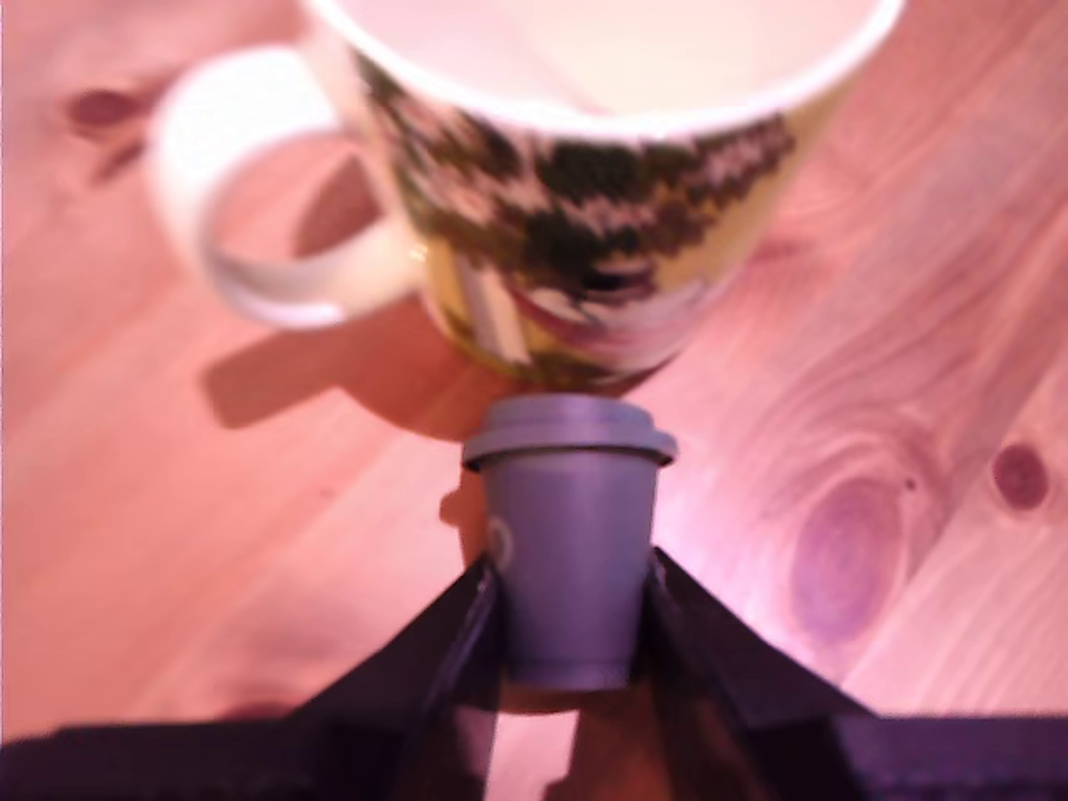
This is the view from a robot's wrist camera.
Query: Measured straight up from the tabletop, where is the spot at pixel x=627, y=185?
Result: approx. 7.1 centimeters
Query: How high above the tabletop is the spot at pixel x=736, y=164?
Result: approx. 7.2 centimeters
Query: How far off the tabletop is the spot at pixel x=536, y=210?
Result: approx. 6.5 centimeters
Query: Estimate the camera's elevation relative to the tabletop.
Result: approx. 14.4 centimeters
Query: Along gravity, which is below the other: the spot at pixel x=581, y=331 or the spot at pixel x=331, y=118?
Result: the spot at pixel x=581, y=331
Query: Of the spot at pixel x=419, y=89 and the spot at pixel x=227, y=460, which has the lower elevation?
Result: the spot at pixel x=227, y=460
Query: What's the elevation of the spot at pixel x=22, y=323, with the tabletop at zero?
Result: approx. 0.0 centimeters
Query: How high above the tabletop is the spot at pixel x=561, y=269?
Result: approx. 5.2 centimeters
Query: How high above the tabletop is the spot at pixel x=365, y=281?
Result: approx. 2.5 centimeters
